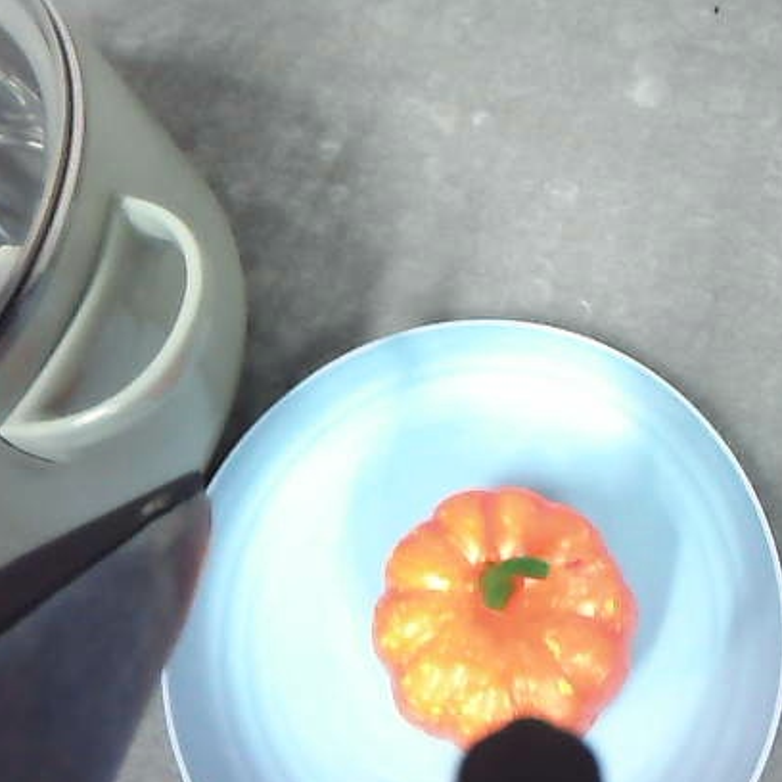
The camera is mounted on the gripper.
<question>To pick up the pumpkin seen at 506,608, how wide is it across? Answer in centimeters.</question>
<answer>It measures about 7.5 cm.</answer>
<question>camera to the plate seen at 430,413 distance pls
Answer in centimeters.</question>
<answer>32.3 cm, roughly.</answer>
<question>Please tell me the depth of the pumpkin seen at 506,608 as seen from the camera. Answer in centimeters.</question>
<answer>Roughly 24.4 cm from the viewpoint.</answer>
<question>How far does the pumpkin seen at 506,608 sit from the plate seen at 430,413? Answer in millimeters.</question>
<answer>Roughly 97 mm in a straight line.</answer>
